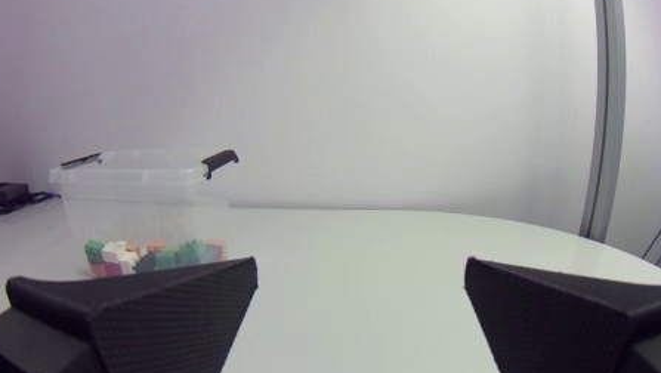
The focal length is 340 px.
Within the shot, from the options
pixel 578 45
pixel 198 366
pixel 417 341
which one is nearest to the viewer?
pixel 198 366

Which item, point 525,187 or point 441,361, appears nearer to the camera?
point 441,361

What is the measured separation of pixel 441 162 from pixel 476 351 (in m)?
0.547

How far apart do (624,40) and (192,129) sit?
39.83 inches

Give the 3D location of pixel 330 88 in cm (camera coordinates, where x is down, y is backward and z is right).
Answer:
(-22.7, -75.6, -0.2)

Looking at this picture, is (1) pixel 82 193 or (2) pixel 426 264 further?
(2) pixel 426 264

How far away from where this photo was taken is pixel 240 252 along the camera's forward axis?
571 mm

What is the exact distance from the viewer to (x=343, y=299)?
16.88 inches

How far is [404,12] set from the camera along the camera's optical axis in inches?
27.54

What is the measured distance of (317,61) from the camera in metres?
0.741

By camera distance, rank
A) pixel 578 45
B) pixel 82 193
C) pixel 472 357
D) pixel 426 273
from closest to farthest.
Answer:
1. pixel 472 357
2. pixel 82 193
3. pixel 426 273
4. pixel 578 45

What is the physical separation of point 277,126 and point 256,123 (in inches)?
2.03

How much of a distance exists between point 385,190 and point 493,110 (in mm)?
337

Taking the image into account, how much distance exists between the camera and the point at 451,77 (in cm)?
73.3

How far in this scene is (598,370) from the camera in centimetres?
3.7

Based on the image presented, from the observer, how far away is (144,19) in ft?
2.364

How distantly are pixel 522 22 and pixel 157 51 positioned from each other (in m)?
0.944

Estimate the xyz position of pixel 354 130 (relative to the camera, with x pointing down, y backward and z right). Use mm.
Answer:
(-130, -778, 54)

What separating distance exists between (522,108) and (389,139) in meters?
0.359

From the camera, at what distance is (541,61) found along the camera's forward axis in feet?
2.302

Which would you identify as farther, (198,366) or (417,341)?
(417,341)

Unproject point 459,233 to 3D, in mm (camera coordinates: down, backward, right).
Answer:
(96, -642, 259)

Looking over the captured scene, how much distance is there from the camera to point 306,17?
71.4 centimetres
